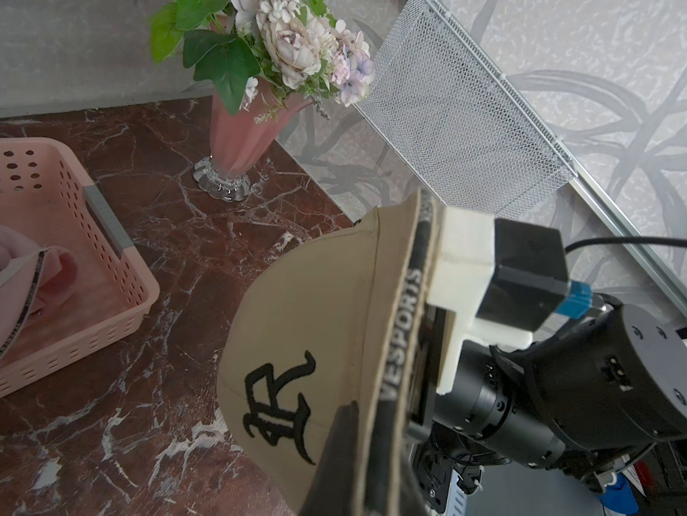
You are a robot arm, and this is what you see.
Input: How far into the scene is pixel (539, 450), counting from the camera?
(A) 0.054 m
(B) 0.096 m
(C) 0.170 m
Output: (C)
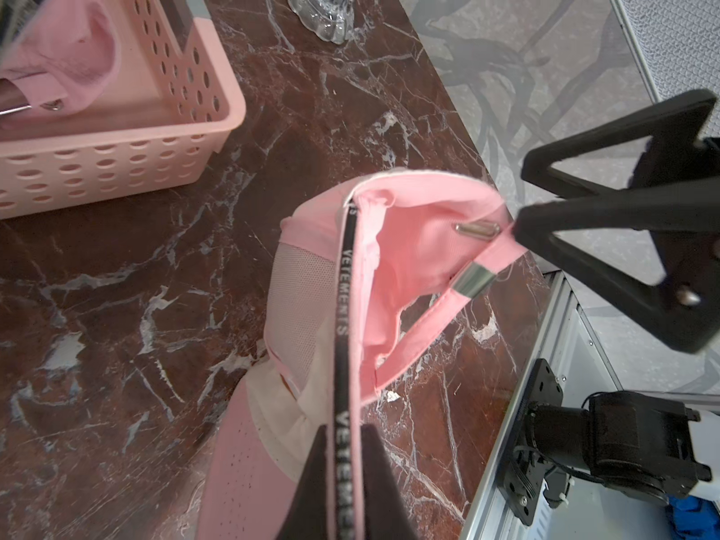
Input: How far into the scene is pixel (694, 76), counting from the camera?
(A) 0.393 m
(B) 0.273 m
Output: (A)
